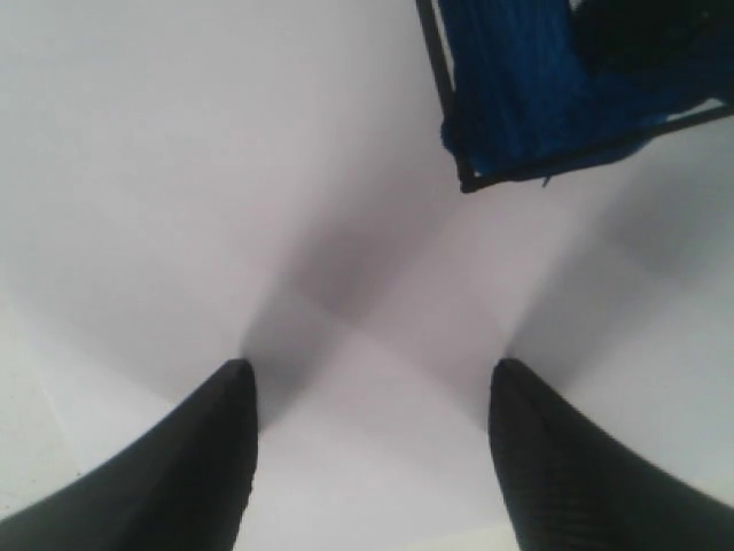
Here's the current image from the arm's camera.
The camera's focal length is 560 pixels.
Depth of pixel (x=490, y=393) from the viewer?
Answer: I'd estimate 12.0 cm.
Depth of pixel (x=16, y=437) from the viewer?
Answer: I'd estimate 12.4 cm.
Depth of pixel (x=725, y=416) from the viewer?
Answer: I'd estimate 12.0 cm.
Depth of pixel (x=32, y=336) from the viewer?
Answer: I'd estimate 11.9 cm.
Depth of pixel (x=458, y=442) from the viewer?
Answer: I'd estimate 12.2 cm.
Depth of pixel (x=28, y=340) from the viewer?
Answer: I'd estimate 11.9 cm.
